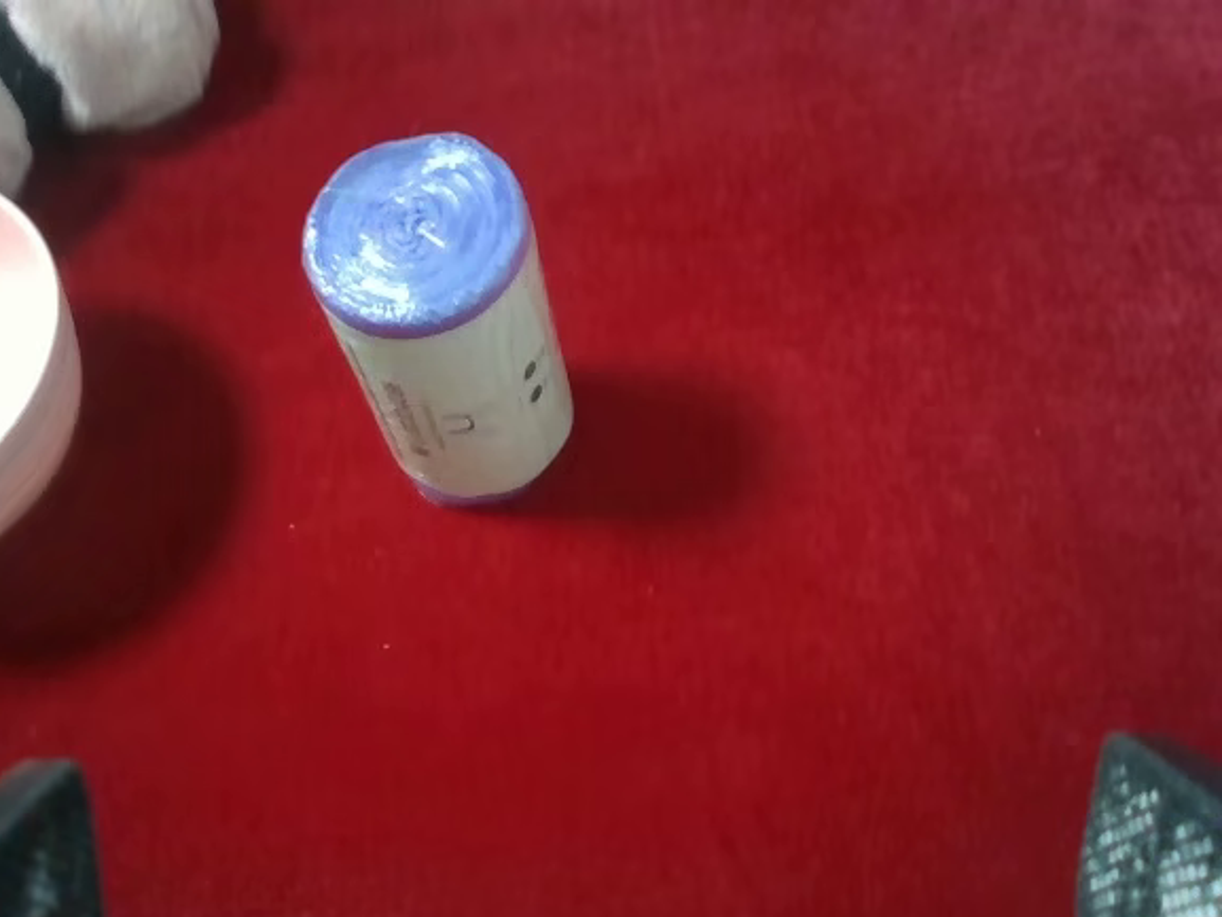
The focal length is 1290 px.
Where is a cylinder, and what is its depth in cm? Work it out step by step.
Location: (420, 234)
Endpoints: (340, 346), (545, 295)
Span in the image = sqrt((545 - 340)**2 + (346 - 295)**2) = 211 px
True span ~ 6.1 cm
Distance from the camera = focal length * true span / span in the image = 1290 * 6.1 / 211 = 37.3 cm
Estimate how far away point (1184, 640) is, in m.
0.396
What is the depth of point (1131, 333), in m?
0.446
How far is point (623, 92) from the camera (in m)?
0.520
